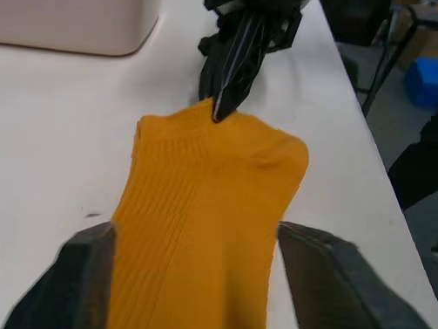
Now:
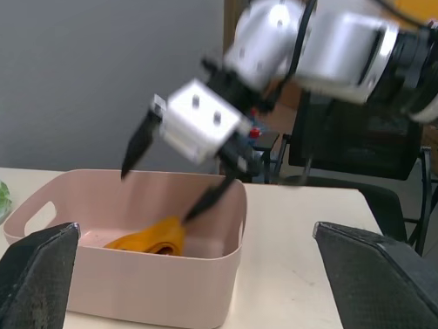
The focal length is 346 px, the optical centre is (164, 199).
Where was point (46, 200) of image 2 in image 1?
out of view
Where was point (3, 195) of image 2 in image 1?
out of view
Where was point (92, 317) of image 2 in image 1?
out of view
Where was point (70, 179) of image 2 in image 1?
out of view
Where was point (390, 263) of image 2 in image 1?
on the gripper
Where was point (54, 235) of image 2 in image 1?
on the gripper
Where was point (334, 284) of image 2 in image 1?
on the gripper
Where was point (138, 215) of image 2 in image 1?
out of view
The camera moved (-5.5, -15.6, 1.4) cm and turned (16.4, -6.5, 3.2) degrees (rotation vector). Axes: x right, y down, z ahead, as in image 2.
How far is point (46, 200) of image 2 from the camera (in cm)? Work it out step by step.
Same point in image 1: out of view, so can't triangulate
Depth by eye ≈ 40.7 cm
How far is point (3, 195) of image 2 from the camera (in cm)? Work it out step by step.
Same point in image 1: out of view, so can't triangulate
Depth by eye ≈ 52.5 cm
